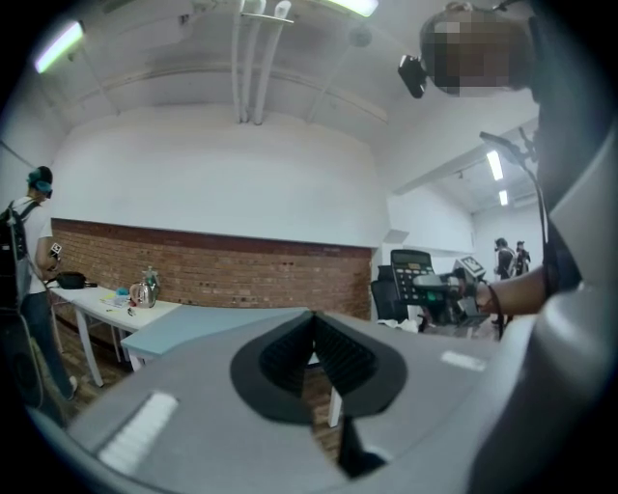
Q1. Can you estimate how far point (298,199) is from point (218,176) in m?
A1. 0.80 meters

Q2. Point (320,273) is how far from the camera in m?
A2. 1.55 meters

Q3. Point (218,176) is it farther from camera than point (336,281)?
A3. no

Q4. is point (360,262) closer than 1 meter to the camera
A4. no

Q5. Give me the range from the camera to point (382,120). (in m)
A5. 1.55 meters

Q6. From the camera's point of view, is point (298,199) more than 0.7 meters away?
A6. yes

